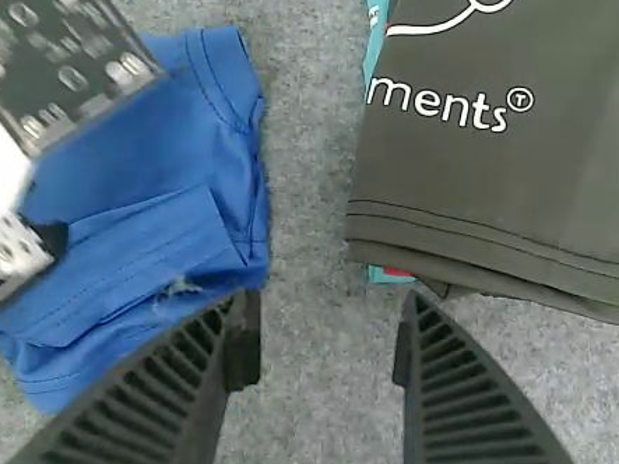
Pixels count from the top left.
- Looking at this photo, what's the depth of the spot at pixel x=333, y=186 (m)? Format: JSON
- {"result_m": 0.333}
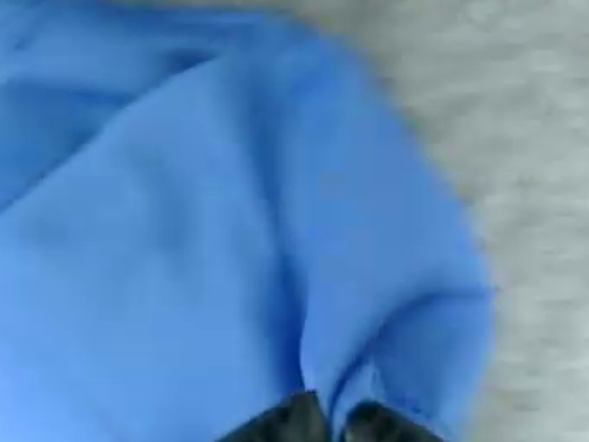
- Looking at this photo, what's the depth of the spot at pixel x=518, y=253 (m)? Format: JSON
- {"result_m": 0.166}
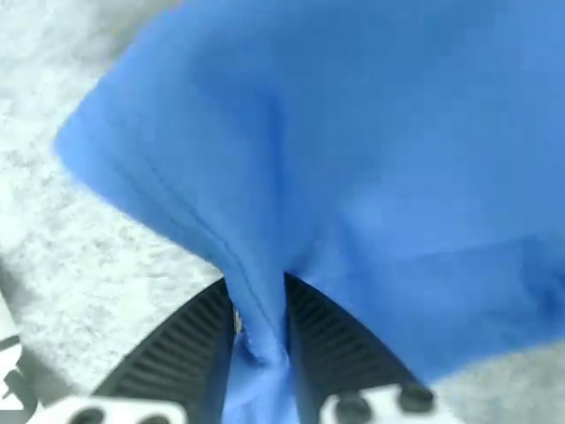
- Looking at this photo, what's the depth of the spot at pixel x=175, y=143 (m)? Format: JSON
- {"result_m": 0.116}
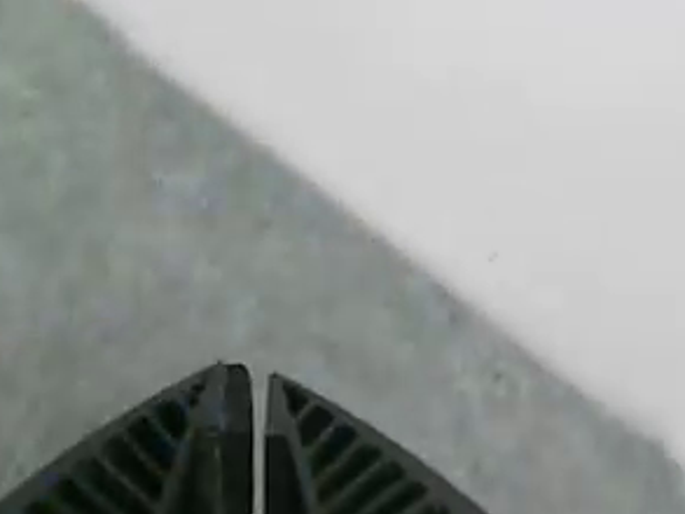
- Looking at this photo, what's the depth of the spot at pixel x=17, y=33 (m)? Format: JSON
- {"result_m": 0.354}
